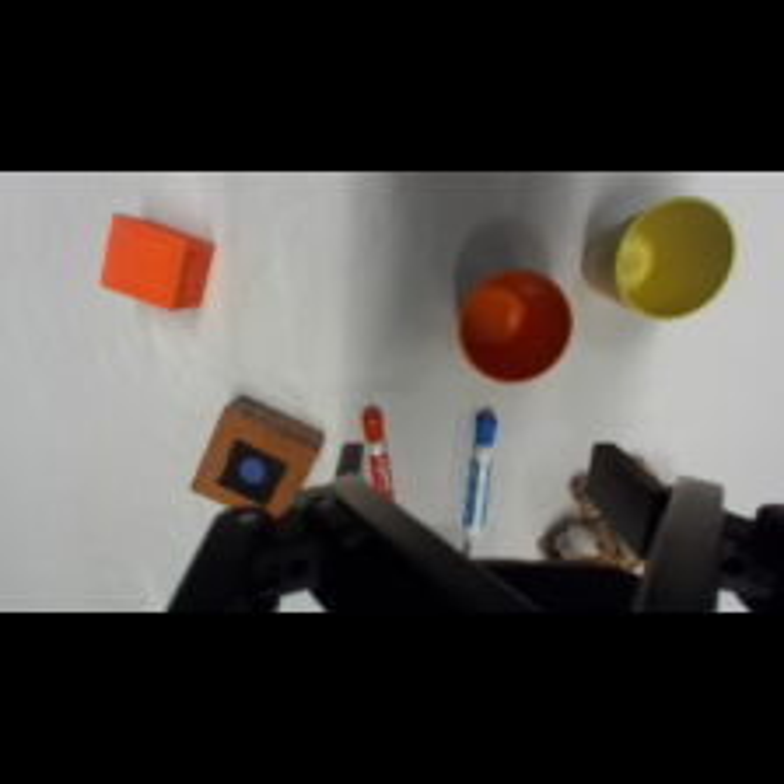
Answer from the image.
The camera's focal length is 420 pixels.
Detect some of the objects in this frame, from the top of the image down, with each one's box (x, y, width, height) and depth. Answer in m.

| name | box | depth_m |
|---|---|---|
| yellow cup | [584, 196, 151, 126] | 0.340 |
| orange block | [102, 217, 112, 95] | 0.315 |
| orange cup | [458, 270, 116, 115] | 0.368 |
| brown wooden block | [192, 396, 134, 118] | 0.370 |
| red marker | [364, 406, 32, 94] | 0.388 |
| blue marker | [466, 410, 31, 146] | 0.385 |
| brown rope | [539, 462, 115, 112] | 0.392 |

